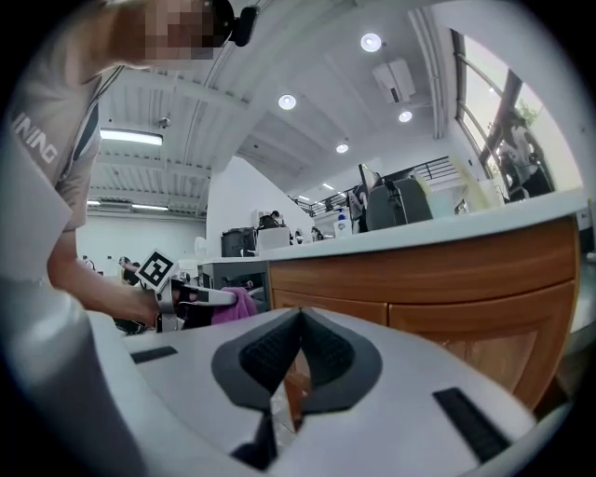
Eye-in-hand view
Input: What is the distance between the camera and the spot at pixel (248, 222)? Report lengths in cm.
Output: Around 378.4 cm.
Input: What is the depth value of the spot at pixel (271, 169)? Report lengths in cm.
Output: Around 738.3 cm.
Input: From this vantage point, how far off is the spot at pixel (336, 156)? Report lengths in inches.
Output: Around 258.6 in.
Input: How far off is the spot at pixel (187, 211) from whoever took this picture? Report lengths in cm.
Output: Around 437.5 cm.
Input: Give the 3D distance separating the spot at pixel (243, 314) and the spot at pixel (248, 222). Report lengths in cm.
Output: Around 385.4 cm.
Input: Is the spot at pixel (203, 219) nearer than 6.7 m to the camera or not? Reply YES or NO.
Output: YES.
